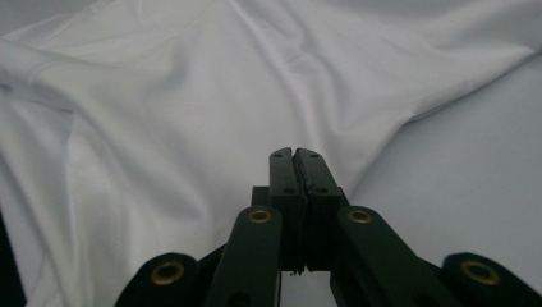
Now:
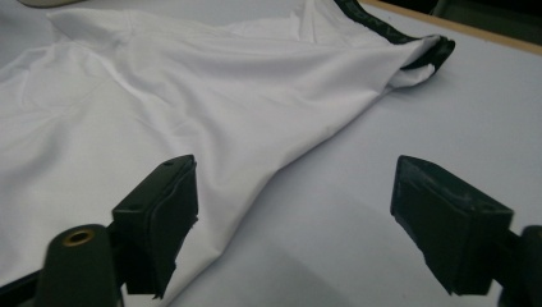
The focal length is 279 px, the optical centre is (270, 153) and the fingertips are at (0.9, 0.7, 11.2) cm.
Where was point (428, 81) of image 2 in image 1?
out of view
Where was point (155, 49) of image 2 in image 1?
out of view
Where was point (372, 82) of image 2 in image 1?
[526, 38]
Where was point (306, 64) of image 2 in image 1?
[439, 7]
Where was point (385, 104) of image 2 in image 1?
[536, 66]
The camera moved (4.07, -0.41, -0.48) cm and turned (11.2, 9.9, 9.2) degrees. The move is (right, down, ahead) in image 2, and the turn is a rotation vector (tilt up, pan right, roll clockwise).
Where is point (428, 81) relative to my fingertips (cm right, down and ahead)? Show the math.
Same point in image 1: out of view, so can't triangulate
Estimated depth ≈ 25.5 cm
Right of the camera ≈ 14.6 cm
Down from the camera ≈ -6.7 cm
From the fingertips = (right, down, depth) - fingertips = (14.6, -6.7, 25.5) - (0.9, 0.7, 11.2) = (13.7, -7.4, 14.3) cm
If I closed now, would that point be between the fingertips? no
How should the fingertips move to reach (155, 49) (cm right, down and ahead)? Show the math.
Same point in image 1: out of view, so can't triangulate
Estimated depth ≈ 23.1 cm
Right of the camera = (x - centre x) · depth / focal length = (155 - 270) · 23.1 / 279 = -9.5 cm
Down from the camera = (y - centre y) · depth / focal length = (49 - 153) · 23.1 / 279 = -8.6 cm
From the fingertips = (right, down, depth) - fingertips = (-9.5, -8.6, 23.1) - (0.9, 0.7, 11.2) = (-10.4, -9.3, 11.9) cm
If I closed now, would that point be between the fingertips? no
